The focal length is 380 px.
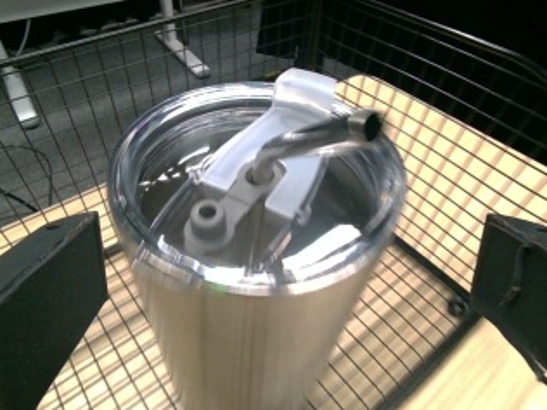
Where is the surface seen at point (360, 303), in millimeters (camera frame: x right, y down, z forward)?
(63, 72, 276)

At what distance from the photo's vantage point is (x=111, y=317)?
25.3 centimetres

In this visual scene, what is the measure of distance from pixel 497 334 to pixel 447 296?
39 millimetres

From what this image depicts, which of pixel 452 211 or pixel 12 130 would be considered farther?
pixel 12 130

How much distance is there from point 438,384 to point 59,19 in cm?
214.4

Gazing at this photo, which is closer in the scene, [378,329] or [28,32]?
[378,329]

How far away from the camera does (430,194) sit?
0.363 meters

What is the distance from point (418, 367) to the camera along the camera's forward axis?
9.58 inches

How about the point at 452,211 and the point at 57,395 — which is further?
the point at 452,211

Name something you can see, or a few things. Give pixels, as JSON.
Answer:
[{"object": "steel tumbler", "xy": [257, 258]}]

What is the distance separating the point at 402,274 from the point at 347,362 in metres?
0.089

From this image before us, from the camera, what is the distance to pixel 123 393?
22.1 centimetres

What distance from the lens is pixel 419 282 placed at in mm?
293

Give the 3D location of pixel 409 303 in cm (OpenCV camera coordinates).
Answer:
(9.9, 7.2, 28.0)

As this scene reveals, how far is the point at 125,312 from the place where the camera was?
256 millimetres

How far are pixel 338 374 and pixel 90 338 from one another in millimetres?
163

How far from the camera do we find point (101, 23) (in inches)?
73.43

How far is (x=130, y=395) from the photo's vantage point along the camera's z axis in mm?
221
